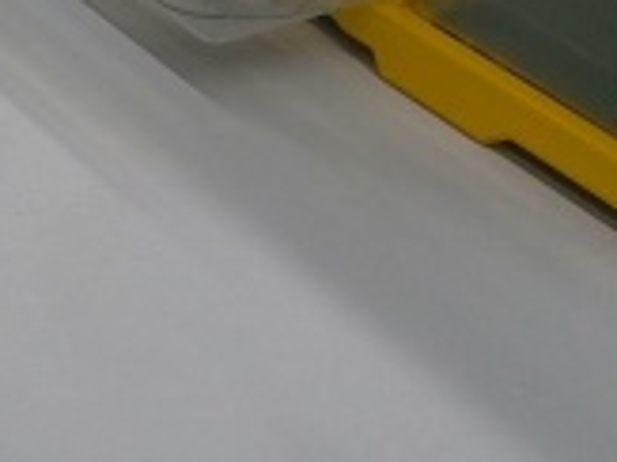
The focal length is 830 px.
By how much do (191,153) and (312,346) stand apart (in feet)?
0.251

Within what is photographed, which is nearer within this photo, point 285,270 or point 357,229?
point 285,270

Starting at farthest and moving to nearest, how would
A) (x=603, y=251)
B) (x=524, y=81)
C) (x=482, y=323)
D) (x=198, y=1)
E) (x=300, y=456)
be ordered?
1. (x=524, y=81)
2. (x=603, y=251)
3. (x=198, y=1)
4. (x=482, y=323)
5. (x=300, y=456)

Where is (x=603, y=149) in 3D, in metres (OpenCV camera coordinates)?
(0.099, -0.028, 0.295)

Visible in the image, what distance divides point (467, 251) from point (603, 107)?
87 millimetres

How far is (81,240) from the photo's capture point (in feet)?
0.644

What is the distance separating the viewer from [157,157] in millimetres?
235

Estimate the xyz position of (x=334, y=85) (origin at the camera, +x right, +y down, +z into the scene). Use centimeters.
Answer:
(0.9, -5.5, 31.4)

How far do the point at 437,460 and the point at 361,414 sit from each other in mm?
19

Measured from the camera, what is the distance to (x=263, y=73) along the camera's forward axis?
0.984 feet

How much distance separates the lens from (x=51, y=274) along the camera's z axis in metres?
0.184

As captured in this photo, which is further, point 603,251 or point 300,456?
point 603,251

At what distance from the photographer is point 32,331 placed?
17.0 centimetres

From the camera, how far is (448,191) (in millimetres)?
281

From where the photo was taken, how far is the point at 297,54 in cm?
32.4

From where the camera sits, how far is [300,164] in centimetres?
26.0

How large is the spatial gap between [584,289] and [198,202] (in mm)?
123

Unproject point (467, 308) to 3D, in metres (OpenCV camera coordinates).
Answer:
(0.043, 0.021, 0.234)

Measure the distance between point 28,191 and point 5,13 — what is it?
0.095 meters

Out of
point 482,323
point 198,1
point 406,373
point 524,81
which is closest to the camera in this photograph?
point 406,373

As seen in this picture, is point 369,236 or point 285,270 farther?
point 369,236

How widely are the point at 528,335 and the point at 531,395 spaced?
2.4 centimetres

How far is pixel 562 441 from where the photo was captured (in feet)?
0.671
